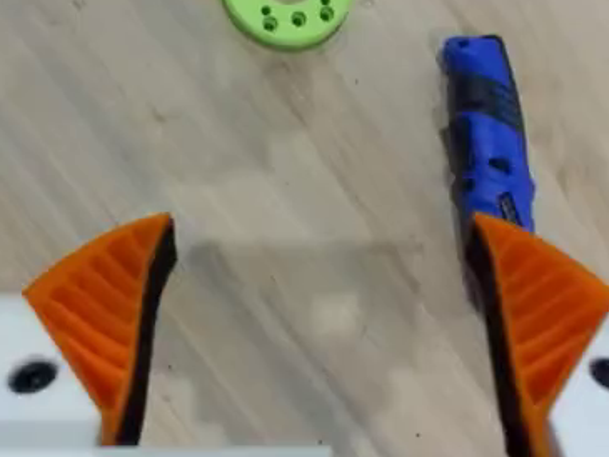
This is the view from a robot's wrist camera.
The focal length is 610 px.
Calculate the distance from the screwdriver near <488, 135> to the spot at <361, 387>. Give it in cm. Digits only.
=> 19.1
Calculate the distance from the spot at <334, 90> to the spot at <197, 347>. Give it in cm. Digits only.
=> 19.5
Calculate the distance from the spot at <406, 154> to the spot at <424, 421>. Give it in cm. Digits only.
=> 18.9
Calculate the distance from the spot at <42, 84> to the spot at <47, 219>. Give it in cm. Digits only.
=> 8.5
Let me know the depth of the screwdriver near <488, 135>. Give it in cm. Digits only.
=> 39.3
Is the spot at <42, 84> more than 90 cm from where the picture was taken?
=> no
